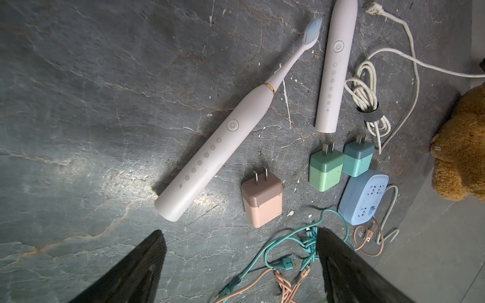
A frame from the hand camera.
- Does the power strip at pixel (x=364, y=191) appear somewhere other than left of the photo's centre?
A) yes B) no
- A
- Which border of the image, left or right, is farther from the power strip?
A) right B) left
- B
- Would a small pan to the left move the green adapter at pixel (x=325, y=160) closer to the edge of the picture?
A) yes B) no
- A
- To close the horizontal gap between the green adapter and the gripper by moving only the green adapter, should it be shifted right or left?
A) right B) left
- B
